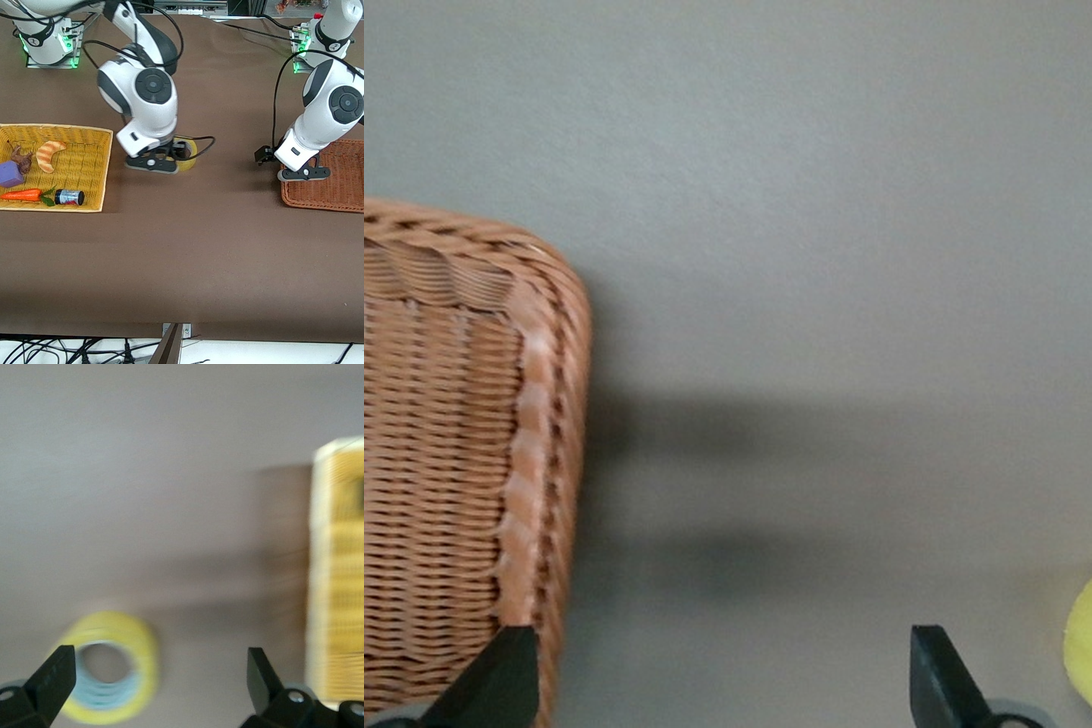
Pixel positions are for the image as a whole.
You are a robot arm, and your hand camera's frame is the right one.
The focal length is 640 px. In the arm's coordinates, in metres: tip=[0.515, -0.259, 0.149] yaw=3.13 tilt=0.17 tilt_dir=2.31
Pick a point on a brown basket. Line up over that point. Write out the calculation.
Brown basket: at (382, 490)
Going straight down, the gripper lands at: (707, 462)
Gap right in the image ≈ -0.150 m
Gap up in the image ≈ -0.003 m
Image right, in the arm's axes = (cos(yaw), sin(yaw)) = (cos(3.13), sin(3.13)) = (-1.000, 0.012)
Image up, in the arm's axes = (-sin(yaw), cos(yaw)) = (-0.012, -1.000)
Move = gap right × image right + gap up × image up = -0.150 × (-1.000, 0.012) + (-0.003) × (-0.012, -1.000) = (0.150, 0.001) m
New position = tip + move = (0.515, -0.259) + (0.150, 0.001) = (0.665, -0.258) m
Length of the move = √(0.150² + 0.001²) = 0.150 m
Lined up already (within 0.02 m)? 0.150 ≥ 0.02, so no
